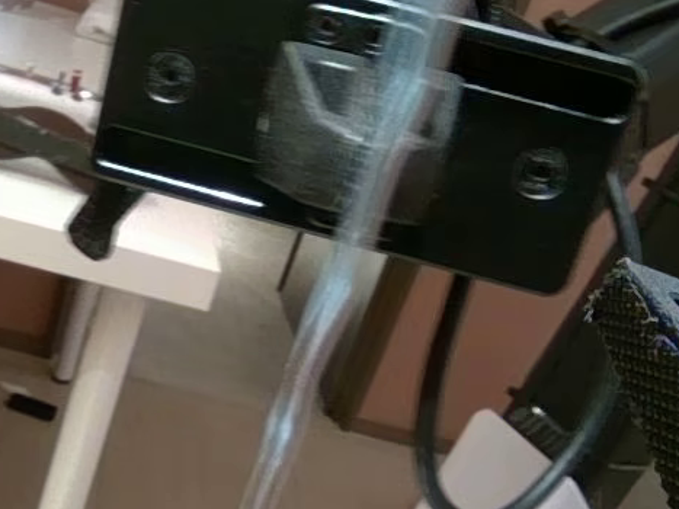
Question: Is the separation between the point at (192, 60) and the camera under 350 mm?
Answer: yes

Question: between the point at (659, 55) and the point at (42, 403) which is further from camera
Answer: point at (42, 403)

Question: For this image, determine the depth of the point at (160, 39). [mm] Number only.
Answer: 194

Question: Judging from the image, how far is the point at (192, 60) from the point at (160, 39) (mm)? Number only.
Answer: 8

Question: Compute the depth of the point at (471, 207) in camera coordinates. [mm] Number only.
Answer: 204

